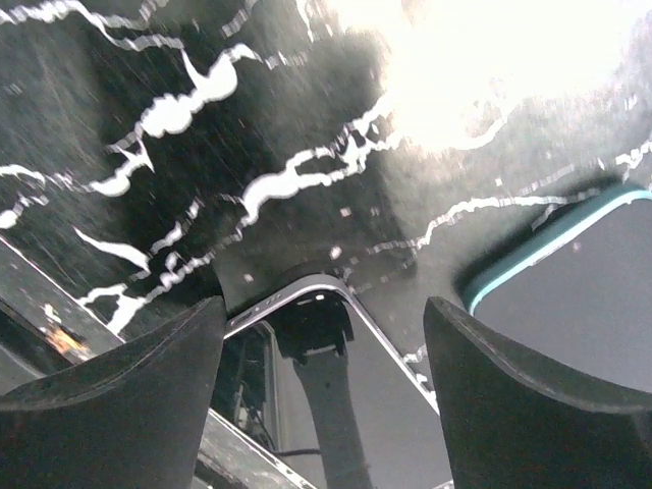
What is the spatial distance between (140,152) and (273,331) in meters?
0.075

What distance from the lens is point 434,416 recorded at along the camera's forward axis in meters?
0.205

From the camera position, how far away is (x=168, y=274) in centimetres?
14.2

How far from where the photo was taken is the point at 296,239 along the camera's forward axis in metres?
0.141

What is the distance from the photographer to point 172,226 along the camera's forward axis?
0.133 m

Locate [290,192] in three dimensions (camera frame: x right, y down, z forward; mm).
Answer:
(-10, -16, 132)

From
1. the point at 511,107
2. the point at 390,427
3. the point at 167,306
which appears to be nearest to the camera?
the point at 511,107

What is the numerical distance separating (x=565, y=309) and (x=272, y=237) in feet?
0.375

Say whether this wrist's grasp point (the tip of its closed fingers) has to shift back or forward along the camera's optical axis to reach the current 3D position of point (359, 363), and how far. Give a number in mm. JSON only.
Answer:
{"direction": "forward", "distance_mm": 28}

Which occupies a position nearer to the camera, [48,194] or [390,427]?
[48,194]

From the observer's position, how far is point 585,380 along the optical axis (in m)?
0.081

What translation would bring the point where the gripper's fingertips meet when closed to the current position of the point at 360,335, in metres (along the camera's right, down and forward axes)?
(0.014, 0.013, 0.019)

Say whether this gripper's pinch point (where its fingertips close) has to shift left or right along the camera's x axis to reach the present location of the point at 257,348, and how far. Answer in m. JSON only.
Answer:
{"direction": "left", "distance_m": 0.025}

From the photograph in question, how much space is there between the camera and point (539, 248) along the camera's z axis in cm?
14.6

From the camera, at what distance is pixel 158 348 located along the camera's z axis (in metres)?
0.096

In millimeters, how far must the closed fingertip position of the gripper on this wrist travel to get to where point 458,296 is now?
51

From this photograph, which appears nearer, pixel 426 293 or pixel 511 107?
pixel 511 107

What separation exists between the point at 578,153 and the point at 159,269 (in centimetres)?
13.7

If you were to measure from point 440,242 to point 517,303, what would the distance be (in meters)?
0.038

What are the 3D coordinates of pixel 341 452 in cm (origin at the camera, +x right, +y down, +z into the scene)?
(0.8, 10.1, 21.1)

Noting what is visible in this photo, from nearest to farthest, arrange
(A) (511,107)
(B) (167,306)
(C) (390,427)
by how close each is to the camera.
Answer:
(A) (511,107), (B) (167,306), (C) (390,427)

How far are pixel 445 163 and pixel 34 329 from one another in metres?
0.150

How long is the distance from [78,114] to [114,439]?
0.081 m

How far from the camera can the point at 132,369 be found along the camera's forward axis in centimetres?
8.4

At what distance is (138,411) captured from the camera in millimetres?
82

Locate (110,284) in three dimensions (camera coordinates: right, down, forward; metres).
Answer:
(-0.069, 0.013, 0.141)
